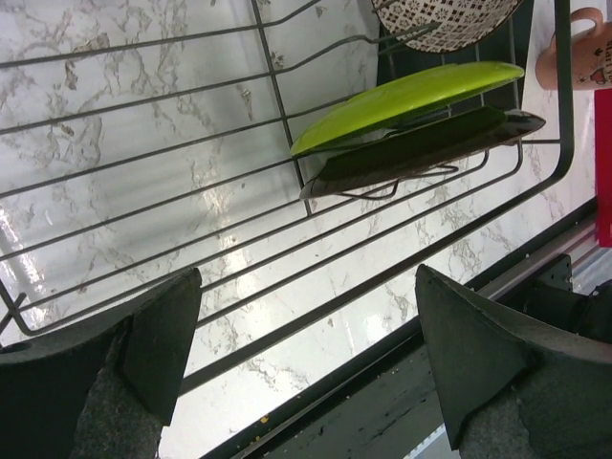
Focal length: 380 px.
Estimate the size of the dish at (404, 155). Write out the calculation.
Actual size ~ 14.0 cm
Opposite edges: (301, 190), (527, 114)
Apparent size = sqrt((527 - 301)**2 + (190 - 114)**2) = 238 px
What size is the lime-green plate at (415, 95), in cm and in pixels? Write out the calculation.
Actual size ~ 11.6 cm
Opposite edges: (299, 137), (503, 63)
Apparent size = sqrt((503 - 299)**2 + (137 - 63)**2) = 217 px
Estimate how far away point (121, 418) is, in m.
0.088
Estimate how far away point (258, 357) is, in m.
0.309
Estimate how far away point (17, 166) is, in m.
0.212
